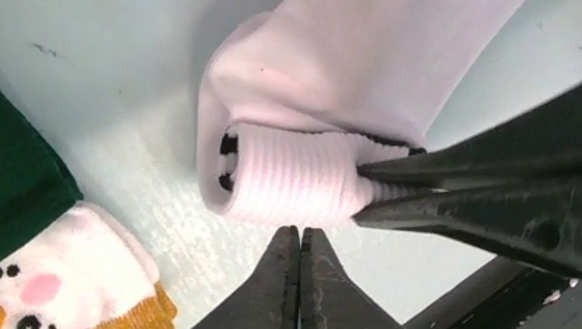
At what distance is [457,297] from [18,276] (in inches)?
7.50

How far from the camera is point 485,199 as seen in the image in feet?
0.541

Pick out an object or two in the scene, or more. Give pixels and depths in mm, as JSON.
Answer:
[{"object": "white sock", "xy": [410, 11], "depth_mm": 216}, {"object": "short tube", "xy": [292, 175], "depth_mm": 190}]

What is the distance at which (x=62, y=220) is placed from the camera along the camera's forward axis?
17.8cm

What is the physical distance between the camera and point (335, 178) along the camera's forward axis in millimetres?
195

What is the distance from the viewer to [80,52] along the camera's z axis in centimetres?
19.1

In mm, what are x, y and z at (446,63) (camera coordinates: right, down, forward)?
(59, -38, 228)

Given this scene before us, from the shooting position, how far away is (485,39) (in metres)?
0.242

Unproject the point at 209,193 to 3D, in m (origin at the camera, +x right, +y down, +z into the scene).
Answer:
(-0.027, 0.010, 0.202)

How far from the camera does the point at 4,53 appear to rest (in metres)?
0.183

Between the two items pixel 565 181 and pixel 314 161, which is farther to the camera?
pixel 314 161

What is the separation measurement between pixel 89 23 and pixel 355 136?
0.093 m

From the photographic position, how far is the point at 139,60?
0.198 m

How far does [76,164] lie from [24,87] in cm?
2.9

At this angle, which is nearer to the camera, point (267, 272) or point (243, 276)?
point (267, 272)

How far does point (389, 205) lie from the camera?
0.647ft

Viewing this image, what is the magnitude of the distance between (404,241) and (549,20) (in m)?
0.115

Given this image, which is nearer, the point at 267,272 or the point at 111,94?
the point at 267,272
